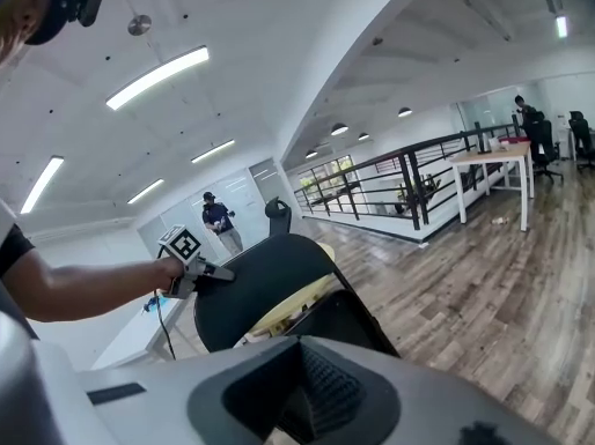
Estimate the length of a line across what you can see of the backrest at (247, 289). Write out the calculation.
Actual span ≈ 42.5 cm
Edges: (196, 326), (314, 242)
Span in the image = √((314 − 196)² + (326 − 242)²) = 145 px
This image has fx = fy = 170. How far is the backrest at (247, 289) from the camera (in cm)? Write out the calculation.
Depth = focal length × actual span ÷ span in the image = 170 × 42.5 ÷ 145 = 49.8 cm
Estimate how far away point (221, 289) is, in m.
0.45
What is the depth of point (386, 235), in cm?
220.8
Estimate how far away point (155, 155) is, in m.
3.61
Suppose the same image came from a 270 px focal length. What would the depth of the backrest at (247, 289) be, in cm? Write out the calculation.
Depth = focal length × actual span ÷ span in the image = 270 × 42.5 ÷ 145 = 79.1 cm
